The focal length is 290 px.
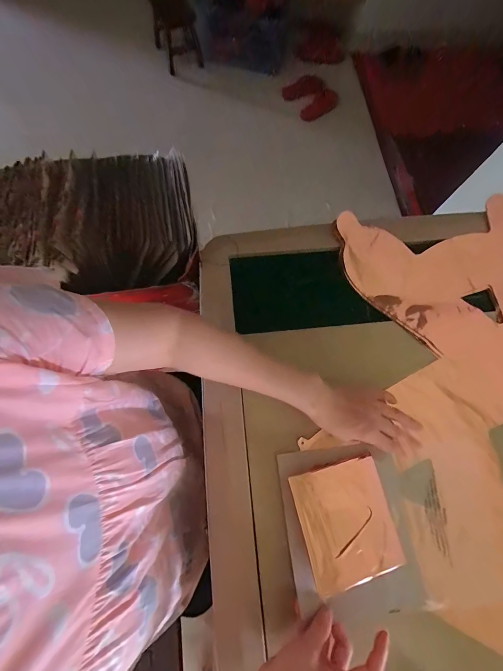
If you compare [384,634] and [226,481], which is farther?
[226,481]

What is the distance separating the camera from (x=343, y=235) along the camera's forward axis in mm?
473

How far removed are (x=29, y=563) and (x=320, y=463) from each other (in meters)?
0.319

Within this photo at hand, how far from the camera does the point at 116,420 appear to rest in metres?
0.299

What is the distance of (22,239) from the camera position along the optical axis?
43.3cm

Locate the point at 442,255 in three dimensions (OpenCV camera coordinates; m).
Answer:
(0.323, -0.135, 0.487)

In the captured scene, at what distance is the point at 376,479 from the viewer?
1.266 ft

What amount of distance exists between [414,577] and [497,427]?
234 mm

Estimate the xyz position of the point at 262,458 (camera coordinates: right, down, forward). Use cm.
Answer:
(1.7, 18.6, 43.7)

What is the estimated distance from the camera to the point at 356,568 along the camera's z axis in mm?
350

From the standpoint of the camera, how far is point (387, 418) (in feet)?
1.251

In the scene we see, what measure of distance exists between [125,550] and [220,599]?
199 millimetres

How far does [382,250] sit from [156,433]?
44.9 centimetres

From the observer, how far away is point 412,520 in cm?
38.1

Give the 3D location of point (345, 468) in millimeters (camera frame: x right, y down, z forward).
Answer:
(127, 179, 388)

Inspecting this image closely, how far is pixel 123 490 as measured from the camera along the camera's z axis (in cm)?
27.6

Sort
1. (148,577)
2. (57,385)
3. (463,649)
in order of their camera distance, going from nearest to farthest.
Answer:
(57,385)
(148,577)
(463,649)

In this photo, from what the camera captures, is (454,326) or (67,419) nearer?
(67,419)

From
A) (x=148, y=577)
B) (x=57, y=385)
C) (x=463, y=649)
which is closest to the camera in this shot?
(x=57, y=385)

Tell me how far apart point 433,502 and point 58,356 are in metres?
0.480

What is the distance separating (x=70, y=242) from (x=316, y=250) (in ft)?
1.292

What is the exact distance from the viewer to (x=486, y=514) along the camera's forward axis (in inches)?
15.27

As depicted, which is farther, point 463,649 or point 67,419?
point 463,649
